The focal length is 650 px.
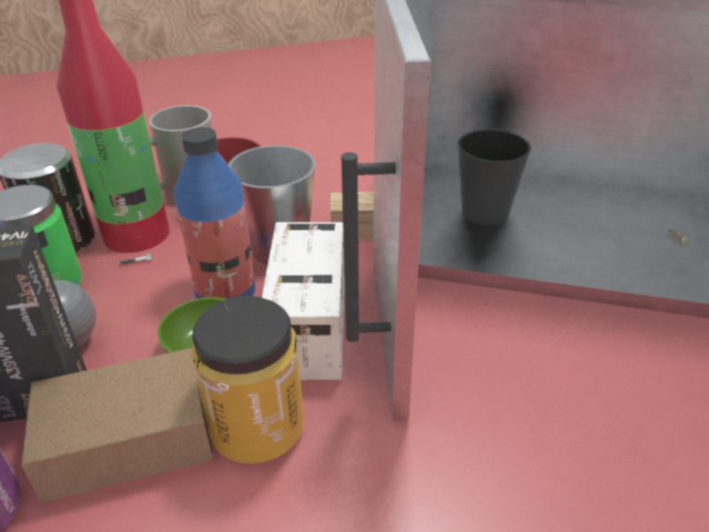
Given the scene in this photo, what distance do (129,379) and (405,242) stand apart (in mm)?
252

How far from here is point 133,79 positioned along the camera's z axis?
0.645 metres

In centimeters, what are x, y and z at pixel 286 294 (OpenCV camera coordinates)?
(-5.8, 2.4, 54.9)

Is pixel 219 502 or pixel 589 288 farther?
pixel 589 288

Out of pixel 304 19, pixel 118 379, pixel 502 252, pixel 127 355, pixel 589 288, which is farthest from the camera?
pixel 304 19

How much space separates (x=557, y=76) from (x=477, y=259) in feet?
0.777

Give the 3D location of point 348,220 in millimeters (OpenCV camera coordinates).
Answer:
(-4, -31, 439)

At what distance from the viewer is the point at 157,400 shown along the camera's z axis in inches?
19.50

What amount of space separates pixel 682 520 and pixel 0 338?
20.39 inches

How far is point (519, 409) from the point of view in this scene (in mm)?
545

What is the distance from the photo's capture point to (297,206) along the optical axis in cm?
66.1

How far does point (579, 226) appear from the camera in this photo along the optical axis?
2.394ft

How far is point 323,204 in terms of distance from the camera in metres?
0.807

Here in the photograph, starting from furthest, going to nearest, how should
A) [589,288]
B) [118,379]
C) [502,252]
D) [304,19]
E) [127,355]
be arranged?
[304,19], [502,252], [589,288], [127,355], [118,379]

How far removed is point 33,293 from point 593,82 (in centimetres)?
60.9

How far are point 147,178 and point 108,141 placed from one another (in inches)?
2.43

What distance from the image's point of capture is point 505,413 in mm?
541

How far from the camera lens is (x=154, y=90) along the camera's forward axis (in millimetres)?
1104

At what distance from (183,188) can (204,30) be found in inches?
29.82

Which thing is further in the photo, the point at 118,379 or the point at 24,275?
the point at 118,379

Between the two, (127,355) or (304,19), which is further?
(304,19)

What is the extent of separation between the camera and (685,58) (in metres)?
0.692

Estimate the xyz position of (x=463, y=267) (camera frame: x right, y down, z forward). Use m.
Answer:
(0.114, 0.001, 0.672)
